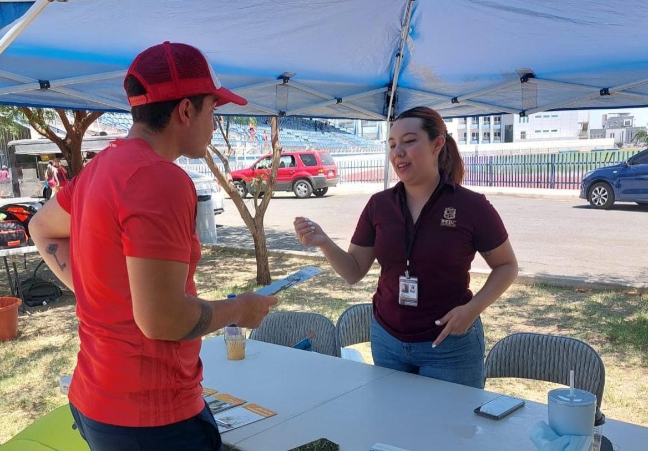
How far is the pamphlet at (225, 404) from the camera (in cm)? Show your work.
Edges: (212, 412), (245, 400)
Actual size ≈ 13.2 cm
Apparent size = √((245 - 212)² + (412 - 400)²) = 35 px
Focal length ≈ 540 px
Depth = focal length · actual size / apparent size = 540 · 13.2 / 35 = 203.7 cm
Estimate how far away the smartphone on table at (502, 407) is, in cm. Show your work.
Edges: (474, 411), (525, 402)
Actual size ≈ 17.0 cm
Apparent size = √((525 - 474)² + (411 - 402)²) = 52 px
Depth = focal length · actual size / apparent size = 540 · 17.0 / 52 = 176.5 cm
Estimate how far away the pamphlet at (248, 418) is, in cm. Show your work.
Edges: (218, 429), (273, 411)
Actual size ≈ 20.0 cm
Apparent size = √((273 - 218)² + (429 - 411)²) = 58 px
Depth = focal length · actual size / apparent size = 540 · 20.0 / 58 = 186.2 cm
